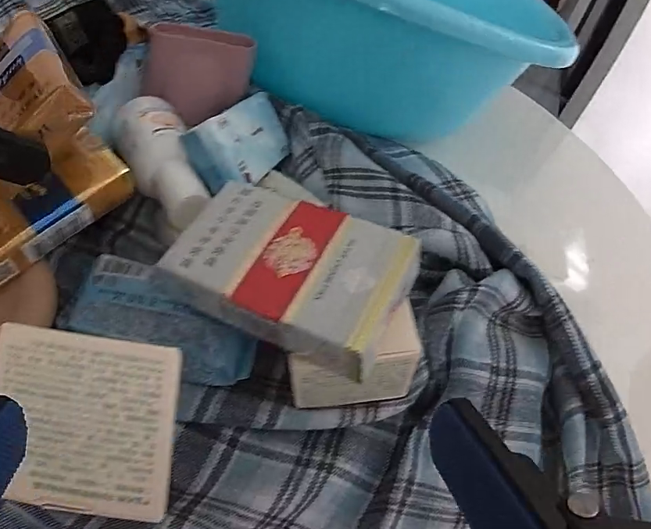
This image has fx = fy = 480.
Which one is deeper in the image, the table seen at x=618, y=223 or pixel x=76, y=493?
The table seen at x=618, y=223.
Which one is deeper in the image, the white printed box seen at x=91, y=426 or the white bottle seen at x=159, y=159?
The white bottle.
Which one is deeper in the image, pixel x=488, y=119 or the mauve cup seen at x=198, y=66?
Pixel x=488, y=119.
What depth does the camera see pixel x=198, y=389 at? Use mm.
195 mm.
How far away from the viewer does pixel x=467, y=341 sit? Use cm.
22.7 cm.
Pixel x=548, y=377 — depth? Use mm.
237 mm.
